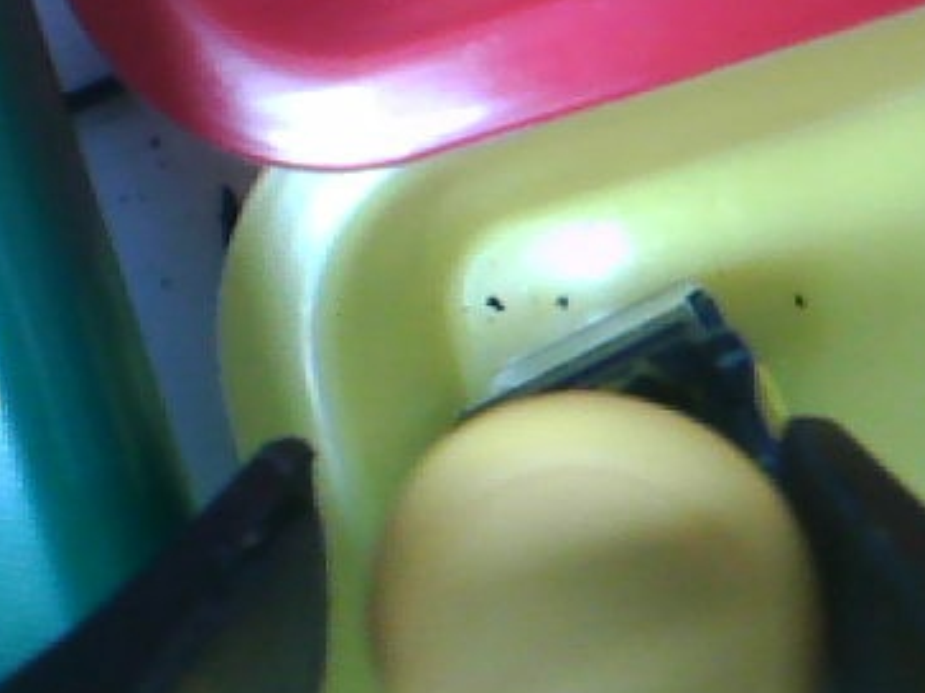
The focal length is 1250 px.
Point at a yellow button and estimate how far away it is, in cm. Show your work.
Location: (595, 602)
Opposite edges: (375, 608), (819, 608)
Size in the image = 819 - 375 = 444 px
Actual size ≈ 3.7 cm
Depth = focal length * actual size / size in the image = 1250 * 3.7 / 444 = 10.4 cm
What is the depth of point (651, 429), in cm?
10.5
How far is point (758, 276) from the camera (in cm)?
17.8
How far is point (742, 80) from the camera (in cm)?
16.8
